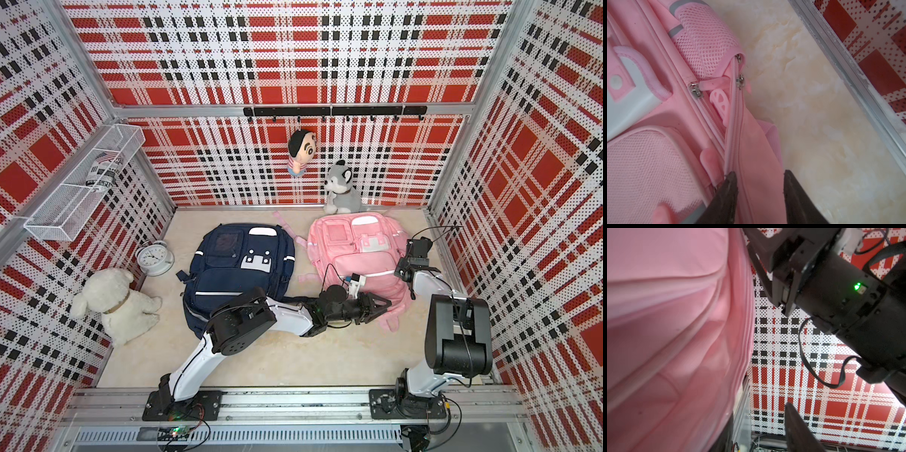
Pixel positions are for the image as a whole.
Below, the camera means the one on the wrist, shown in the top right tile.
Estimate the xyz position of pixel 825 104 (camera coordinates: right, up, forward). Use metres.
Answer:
(0.096, 0.010, 0.174)

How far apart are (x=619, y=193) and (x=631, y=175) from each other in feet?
0.050

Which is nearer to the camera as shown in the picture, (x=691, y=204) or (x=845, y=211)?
(x=691, y=204)

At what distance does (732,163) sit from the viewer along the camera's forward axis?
0.094 meters

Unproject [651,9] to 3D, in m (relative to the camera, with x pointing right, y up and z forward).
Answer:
(-0.112, 0.102, 0.134)

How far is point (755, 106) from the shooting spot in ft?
0.562

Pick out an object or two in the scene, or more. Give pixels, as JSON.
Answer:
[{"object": "mesh side pocket", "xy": [706, 44]}]

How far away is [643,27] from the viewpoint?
0.132 m

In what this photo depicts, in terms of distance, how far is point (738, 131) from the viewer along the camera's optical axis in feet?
0.355

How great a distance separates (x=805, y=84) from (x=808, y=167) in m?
0.103

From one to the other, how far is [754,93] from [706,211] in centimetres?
13.4

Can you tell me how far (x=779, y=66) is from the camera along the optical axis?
7.37 inches

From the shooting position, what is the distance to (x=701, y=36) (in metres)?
0.120

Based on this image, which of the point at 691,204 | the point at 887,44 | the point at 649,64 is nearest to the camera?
the point at 691,204

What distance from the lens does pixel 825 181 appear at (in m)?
0.152

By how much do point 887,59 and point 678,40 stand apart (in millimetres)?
271

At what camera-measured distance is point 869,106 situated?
18.5 cm

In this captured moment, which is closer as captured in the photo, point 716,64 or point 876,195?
point 716,64
